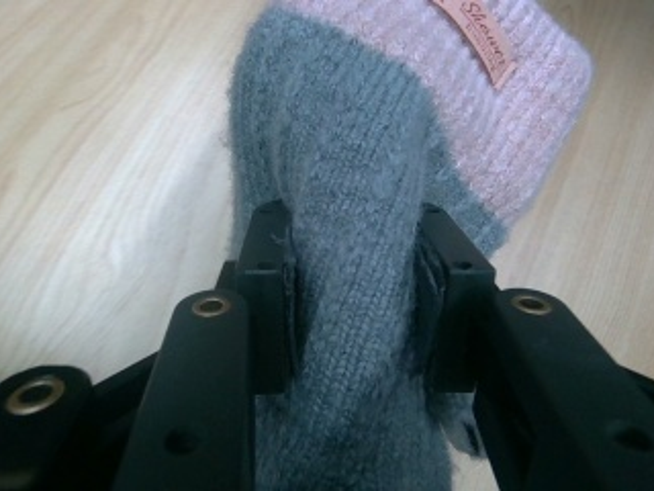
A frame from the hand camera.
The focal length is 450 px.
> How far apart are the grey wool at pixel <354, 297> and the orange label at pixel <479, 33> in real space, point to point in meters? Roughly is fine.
About 0.06 m
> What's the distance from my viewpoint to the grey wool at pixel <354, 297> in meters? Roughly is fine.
About 0.08 m
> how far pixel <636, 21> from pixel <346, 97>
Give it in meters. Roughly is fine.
About 0.32 m
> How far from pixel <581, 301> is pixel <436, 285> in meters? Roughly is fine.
About 0.20 m
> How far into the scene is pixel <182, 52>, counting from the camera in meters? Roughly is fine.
About 0.26 m
